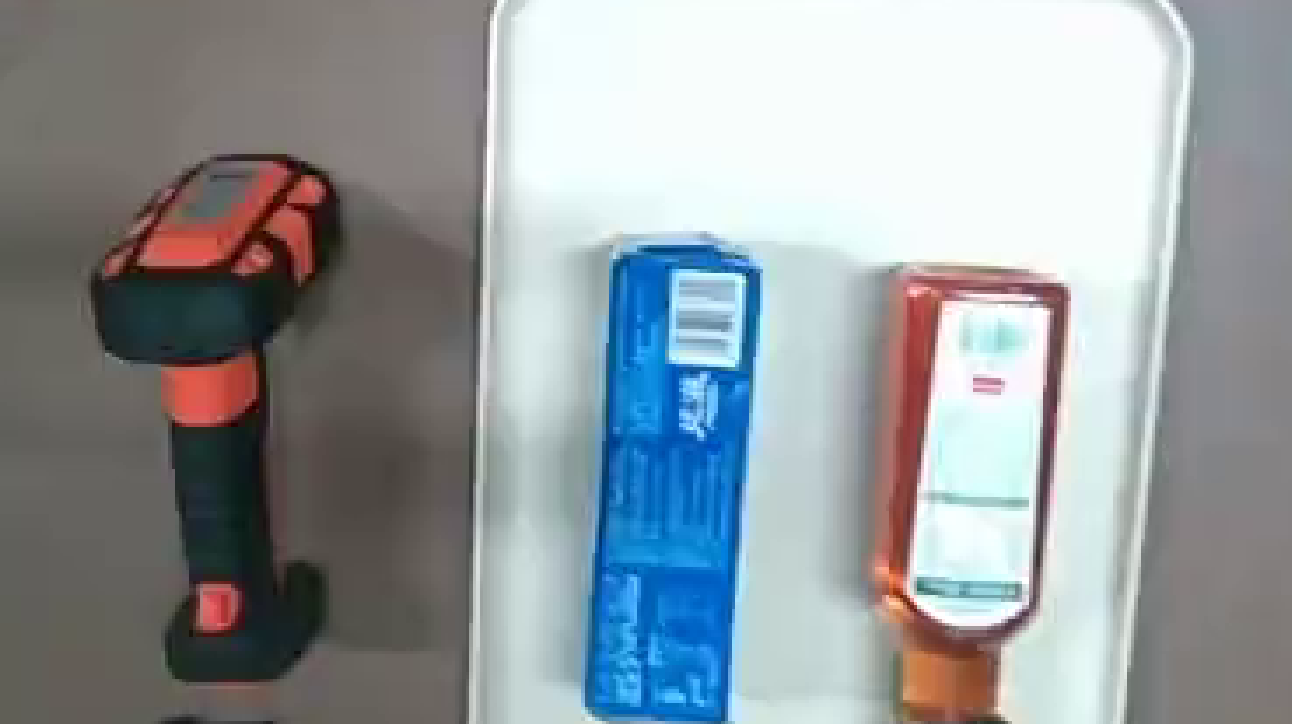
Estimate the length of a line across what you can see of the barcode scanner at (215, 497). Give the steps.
Actual size ≈ 19.3 cm
Opposite edges: (215, 159), (215, 680)
Size in the image = 680 − 159 = 521 px
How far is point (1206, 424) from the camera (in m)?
0.532
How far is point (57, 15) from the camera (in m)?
0.535
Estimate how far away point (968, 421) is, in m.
0.475
